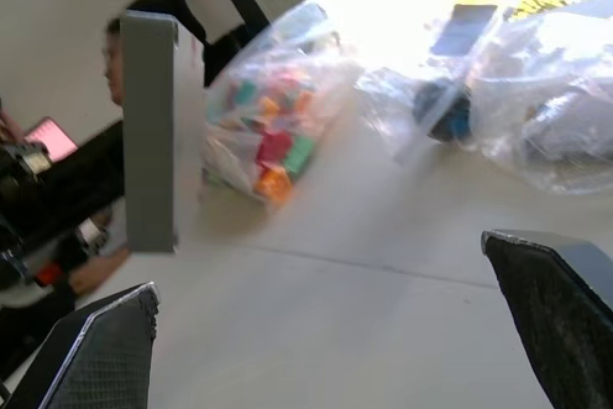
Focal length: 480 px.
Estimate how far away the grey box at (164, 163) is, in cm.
14.9
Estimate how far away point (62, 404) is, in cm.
6.5
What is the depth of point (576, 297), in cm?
6.9
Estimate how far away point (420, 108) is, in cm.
38.3
